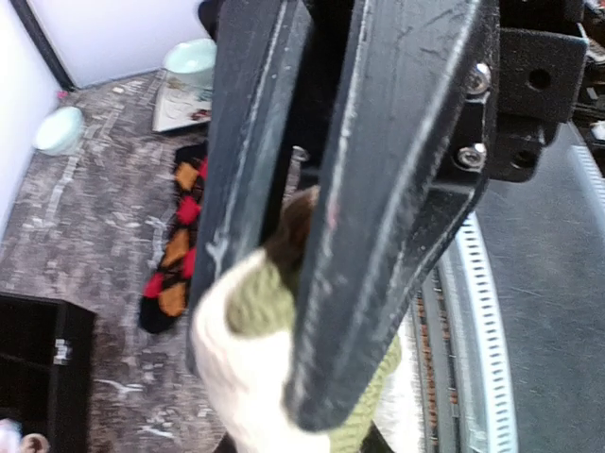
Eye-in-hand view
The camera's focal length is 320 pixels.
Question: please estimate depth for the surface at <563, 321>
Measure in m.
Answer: 0.346

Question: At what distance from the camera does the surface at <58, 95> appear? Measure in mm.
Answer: 647

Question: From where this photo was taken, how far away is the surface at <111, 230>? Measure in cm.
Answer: 44.4

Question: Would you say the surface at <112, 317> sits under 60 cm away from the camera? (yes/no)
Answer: Yes

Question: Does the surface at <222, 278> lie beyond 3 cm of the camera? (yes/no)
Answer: Yes

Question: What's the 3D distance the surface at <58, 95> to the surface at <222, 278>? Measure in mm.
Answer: 931

